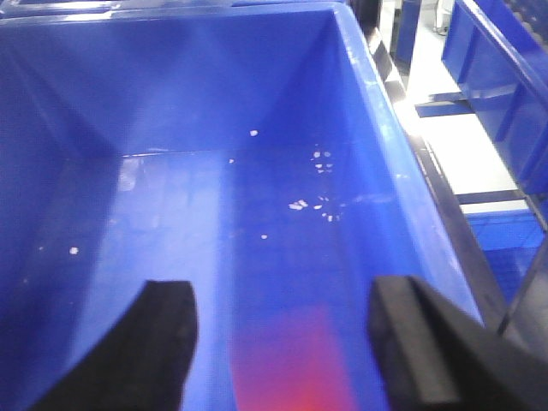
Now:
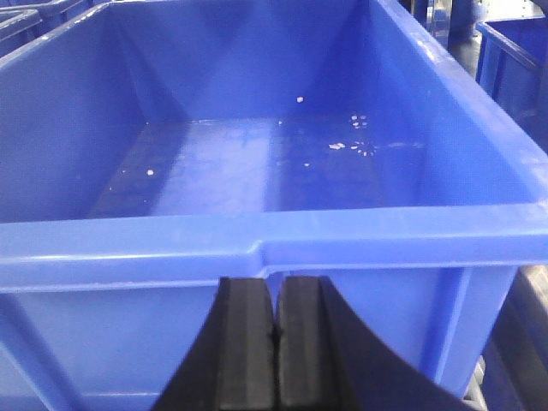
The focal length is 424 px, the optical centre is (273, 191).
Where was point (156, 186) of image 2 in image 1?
[82, 276]
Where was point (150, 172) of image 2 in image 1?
[74, 250]
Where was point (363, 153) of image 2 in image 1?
[328, 218]
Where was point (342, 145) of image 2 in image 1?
[304, 204]
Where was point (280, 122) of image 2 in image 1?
[231, 161]
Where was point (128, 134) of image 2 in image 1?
[42, 191]
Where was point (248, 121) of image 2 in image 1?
[193, 157]
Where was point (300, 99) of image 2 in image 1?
[254, 133]
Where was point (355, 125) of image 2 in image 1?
[318, 167]
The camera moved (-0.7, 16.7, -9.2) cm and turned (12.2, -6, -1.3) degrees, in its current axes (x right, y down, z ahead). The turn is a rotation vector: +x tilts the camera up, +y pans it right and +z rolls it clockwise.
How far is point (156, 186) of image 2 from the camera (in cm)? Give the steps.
Same point in image 1: (82, 276)
Lens distortion: small
Corrected for the turn = (82, 276) rotated by (-12.2, 6, 1.3) degrees = (120, 366)
Parallax in y = 366 - 186 = 180 px
Pixels from centre = 366 - 191 = 175 px
Depth = (focal length · move down - pixels from centre · move ahead) / parallax = (424 · 16.7 - 175 · (-9.2)) / 180 = (7080.8 - (-1610)) / 180 = 8690.8 / 180 = 48.3 cm
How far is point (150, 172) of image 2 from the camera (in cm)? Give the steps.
Same point in image 1: (74, 250)
Lens distortion: small
Corrected for the turn = (74, 250) rotated by (-12.2, 6, 1.3) degrees = (115, 337)
Parallax in y = 337 - 172 = 165 px
Pixels from centre = 337 - 191 = 146 px
Depth = (focal length · move down - pixels from centre · move ahead) / parallax = (424 · 16.7 - 146 · (-9.2)) / 165 = (7080.8 - (-1343.2)) / 165 = 8424 / 165 = 51.1 cm
